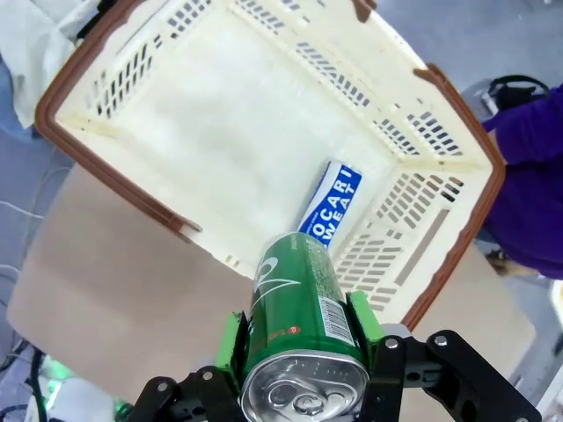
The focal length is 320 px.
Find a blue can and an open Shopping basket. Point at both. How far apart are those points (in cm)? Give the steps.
Blue can: pixel (330, 205), depth ≈ 41.9 cm
Open Shopping basket: pixel (221, 132), depth ≈ 39.7 cm
Gap in the image plane ≈ 17.2 cm
Depth gap = 41.9 − 39.7 = 2.2 cm
Distance = √(gap in the image plane² + depth gap²) = √(17.2² + 2.2²) = 17.3 cm
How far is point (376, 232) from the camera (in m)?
0.42
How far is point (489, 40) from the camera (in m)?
1.34
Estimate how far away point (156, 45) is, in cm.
27.8
